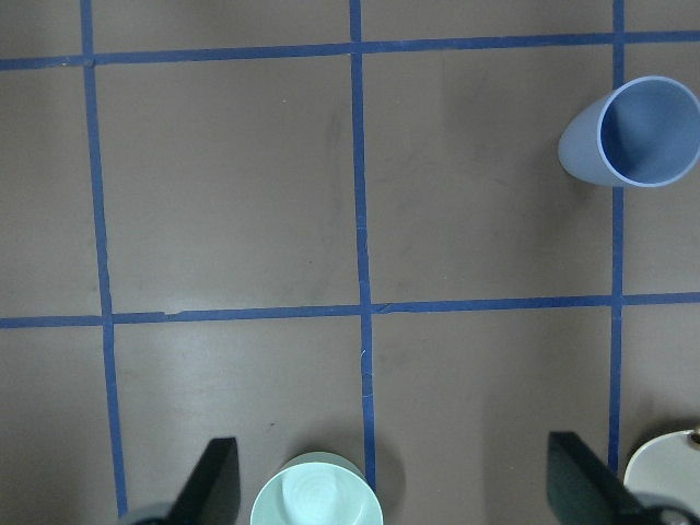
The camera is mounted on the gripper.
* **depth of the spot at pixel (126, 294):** 18.9 inches.
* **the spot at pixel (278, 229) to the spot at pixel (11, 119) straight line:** 10.4 inches.
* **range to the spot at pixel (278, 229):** 18.6 inches.
